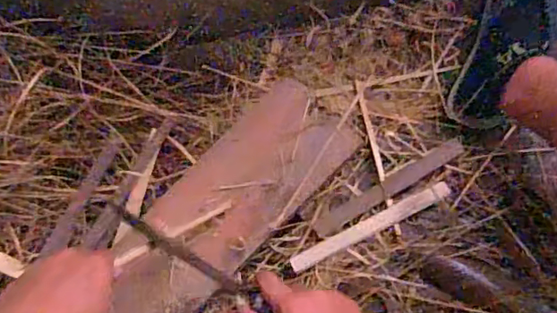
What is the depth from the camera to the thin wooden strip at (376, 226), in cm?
66.9
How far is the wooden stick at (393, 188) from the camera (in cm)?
68.9
